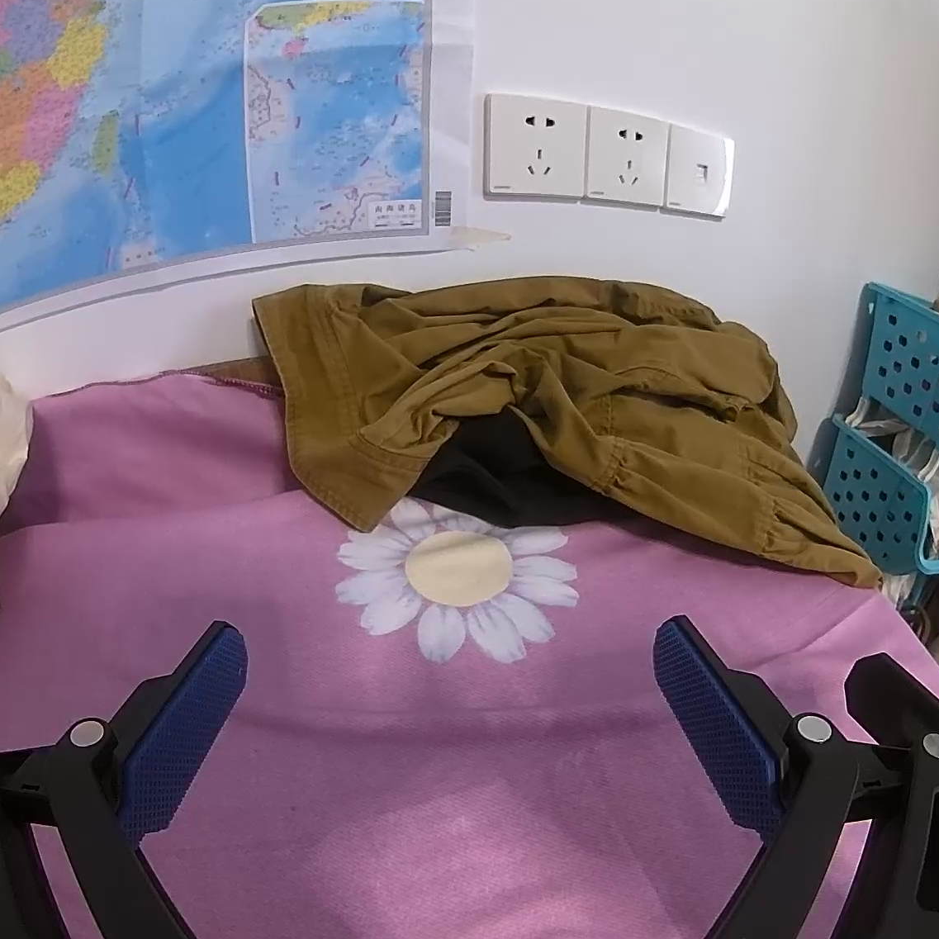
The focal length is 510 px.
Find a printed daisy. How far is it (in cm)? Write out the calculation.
Pixel: (457, 577)
Edge pixels: (347, 565), (552, 606)
Span in pixels = sqrt((552 - 347)^2 + (606 - 565)^2) = 209 px
Actual span ≈ 11.9 cm
Distance = focal length * actual span / span in pixels = 510 * 11.9 / 209 = 29.0 cm
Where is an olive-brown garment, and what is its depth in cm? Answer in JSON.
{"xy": [532, 395], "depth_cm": 32.1}
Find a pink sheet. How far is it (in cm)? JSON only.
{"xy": [449, 817], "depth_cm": 17.9}
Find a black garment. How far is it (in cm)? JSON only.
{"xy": [499, 478], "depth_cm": 31.0}
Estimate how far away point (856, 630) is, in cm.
23.9
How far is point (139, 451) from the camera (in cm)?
37.3
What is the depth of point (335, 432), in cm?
33.0
